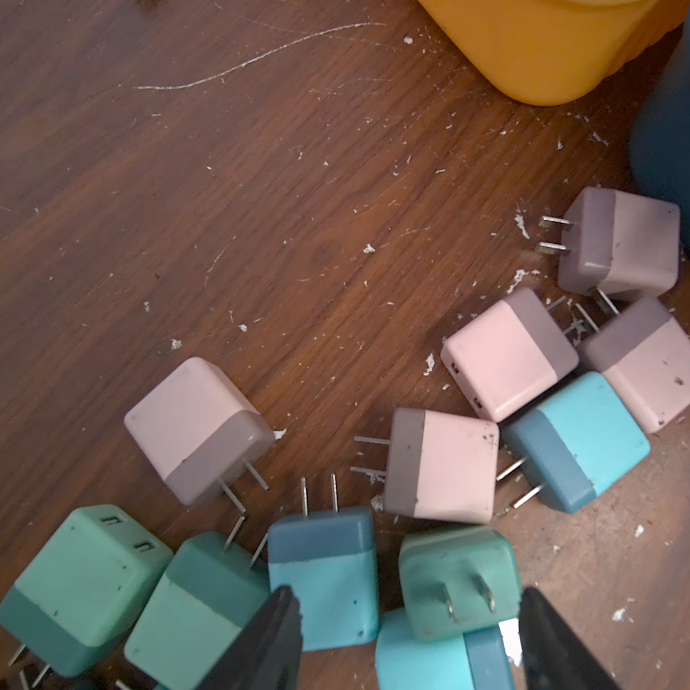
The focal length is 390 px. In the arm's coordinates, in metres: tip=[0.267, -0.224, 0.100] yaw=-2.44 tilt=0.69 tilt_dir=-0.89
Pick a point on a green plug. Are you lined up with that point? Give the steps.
Green plug: at (457, 564)
Where the gripper would land if lowered straight down: (400, 555)
Error right in the picture ≈ 0.019 m
Error up in the picture ≈ -0.002 m
Picture right, in the arm's axes = (cos(yaw), sin(yaw)) = (cos(-2.44), sin(-2.44)) = (-0.764, -0.645)
Picture up, in the arm's axes = (-sin(yaw), cos(yaw)) = (0.645, -0.764)
Move = error right * picture right + error up * picture up = 0.019 * (-0.764, -0.645) + (-0.002) * (0.645, -0.764) = (-0.016, -0.011) m
Target = tip + move = (0.267, -0.224) + (-0.016, -0.011) = (0.251, -0.235) m
Length of the move = sqrt((-0.016)^2 + (-0.011)^2) = 0.019 m
Lined up (within 0.02 m)? 0.019 < 0.02, so yes
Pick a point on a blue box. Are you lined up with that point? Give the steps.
Blue box: at (319, 544)
Where the gripper would land if lowered straight down: (400, 555)
Error right in the picture ≈ -0.031 m
Error up in the picture ≈ 0.002 m
Picture right, in the arm's axes = (cos(yaw), sin(yaw)) = (cos(-2.44), sin(-2.44)) = (-0.764, -0.645)
Picture up, in the arm's axes = (-sin(yaw), cos(yaw)) = (0.645, -0.764)
Move = error right * picture right + error up * picture up = -0.031 * (-0.764, -0.645) + 0.002 * (0.645, -0.764) = (0.025, 0.018) m
Target = tip + move = (0.267, -0.224) + (0.025, 0.018) = (0.292, -0.206) m
Length of the move = sqrt(0.025^2 + 0.018^2) = 0.031 m
Lined up (within 0.02 m)? 0.031 >= 0.02, so no
